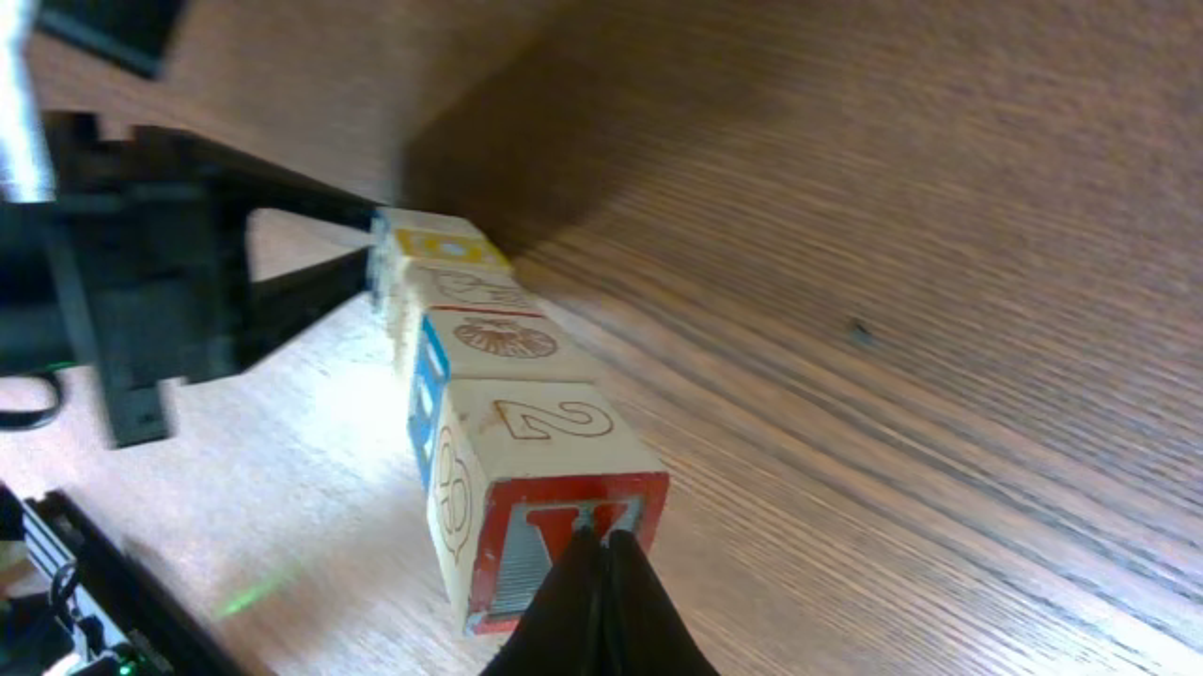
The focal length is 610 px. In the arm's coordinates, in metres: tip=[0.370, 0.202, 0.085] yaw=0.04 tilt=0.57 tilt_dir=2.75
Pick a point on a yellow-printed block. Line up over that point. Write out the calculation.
Yellow-printed block: at (437, 246)
Spot straight below the gripper: (764, 401)
Error right in the picture ~ -0.084 m
Error up in the picture ~ 0.043 m
Picture right, in the arm's axes = (cos(yaw), sin(yaw)) = (cos(0.04), sin(0.04)) = (0.999, 0.040)
Picture up, in the arm's axes = (-sin(yaw), cos(yaw)) = (-0.040, 0.999)
Move = error right * picture right + error up * picture up = -0.084 * (0.999, 0.040) + 0.043 * (-0.040, 0.999) = (-0.086, 0.040) m
Target = tip + move = (0.370, 0.202) + (-0.086, 0.040) = (0.284, 0.242) m
Length of the move = sqrt((-0.086)**2 + 0.040**2) = 0.095 m
Lined up already (within 0.02 m)? 0.095 >= 0.02, so no
